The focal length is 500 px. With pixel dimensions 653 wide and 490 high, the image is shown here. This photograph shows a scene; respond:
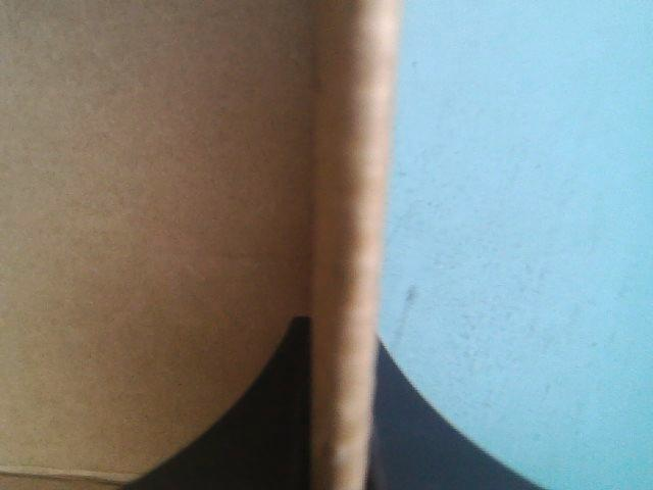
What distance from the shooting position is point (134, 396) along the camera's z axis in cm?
16.0

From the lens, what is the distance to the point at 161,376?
159 millimetres

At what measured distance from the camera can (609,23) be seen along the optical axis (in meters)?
0.335

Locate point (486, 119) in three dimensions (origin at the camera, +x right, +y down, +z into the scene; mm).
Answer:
(102, -65, 321)

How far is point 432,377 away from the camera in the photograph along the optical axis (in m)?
0.314

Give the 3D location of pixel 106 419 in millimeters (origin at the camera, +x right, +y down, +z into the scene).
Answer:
(-69, 63, 161)

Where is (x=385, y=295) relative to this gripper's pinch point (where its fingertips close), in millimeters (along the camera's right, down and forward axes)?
(35, 13, 188)

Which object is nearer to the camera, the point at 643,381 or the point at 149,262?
the point at 149,262

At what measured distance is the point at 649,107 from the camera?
1.116 ft

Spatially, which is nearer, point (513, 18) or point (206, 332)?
point (206, 332)

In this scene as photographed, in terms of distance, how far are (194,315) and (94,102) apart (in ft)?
0.223

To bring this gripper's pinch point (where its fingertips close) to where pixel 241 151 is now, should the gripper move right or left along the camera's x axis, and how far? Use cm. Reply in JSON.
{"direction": "left", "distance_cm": 2.6}

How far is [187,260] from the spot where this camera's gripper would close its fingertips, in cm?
5.6

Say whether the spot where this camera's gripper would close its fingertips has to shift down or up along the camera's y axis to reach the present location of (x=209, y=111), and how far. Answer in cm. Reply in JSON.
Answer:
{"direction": "up", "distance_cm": 6.3}

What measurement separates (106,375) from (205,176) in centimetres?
7.0

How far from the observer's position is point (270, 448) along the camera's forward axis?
68 millimetres

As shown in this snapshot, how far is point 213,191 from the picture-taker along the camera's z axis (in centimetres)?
14.8

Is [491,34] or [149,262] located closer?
[149,262]

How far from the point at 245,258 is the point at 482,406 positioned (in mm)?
232

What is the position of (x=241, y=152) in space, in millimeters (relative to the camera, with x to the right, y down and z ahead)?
(-24, -20, 147)

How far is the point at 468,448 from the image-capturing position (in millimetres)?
71

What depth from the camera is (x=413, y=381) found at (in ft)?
1.024

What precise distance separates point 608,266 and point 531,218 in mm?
63

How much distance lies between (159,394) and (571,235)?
27.7 cm

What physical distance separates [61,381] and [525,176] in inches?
11.06
